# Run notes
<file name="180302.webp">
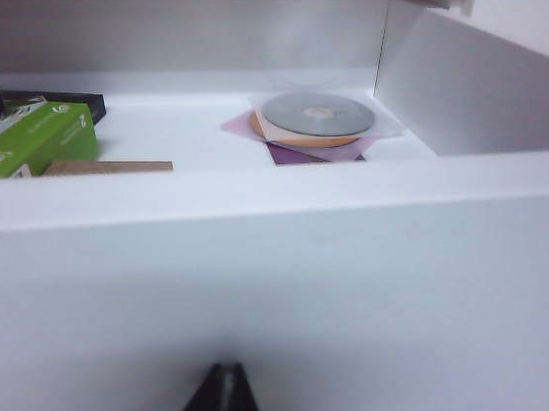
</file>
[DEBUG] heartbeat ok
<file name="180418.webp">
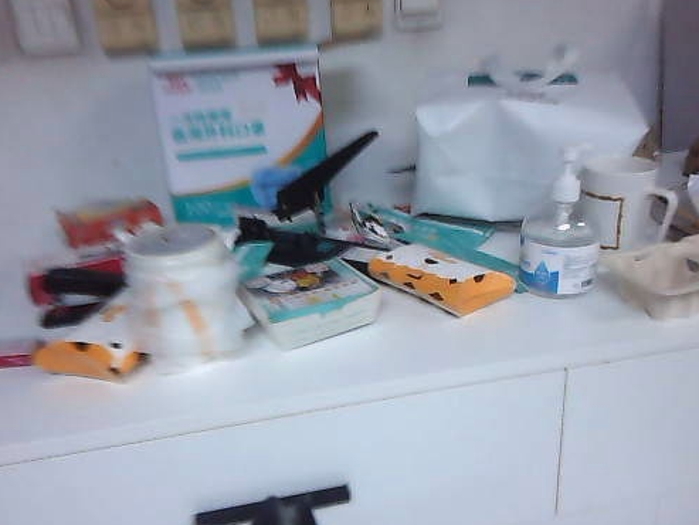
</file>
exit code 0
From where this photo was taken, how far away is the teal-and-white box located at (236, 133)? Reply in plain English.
Its depth is about 986 millimetres.
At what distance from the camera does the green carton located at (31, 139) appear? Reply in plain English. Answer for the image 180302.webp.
It's 286 millimetres away.
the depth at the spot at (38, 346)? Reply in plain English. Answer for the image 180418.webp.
About 683 millimetres.
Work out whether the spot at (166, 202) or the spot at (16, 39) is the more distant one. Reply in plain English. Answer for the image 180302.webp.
the spot at (16, 39)
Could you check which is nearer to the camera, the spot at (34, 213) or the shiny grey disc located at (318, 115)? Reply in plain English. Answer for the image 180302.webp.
The spot at (34, 213) is closer.
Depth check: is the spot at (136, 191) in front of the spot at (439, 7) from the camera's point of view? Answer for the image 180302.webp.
yes
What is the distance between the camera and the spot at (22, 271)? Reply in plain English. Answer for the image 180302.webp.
It's roughly 80 millimetres from the lens.
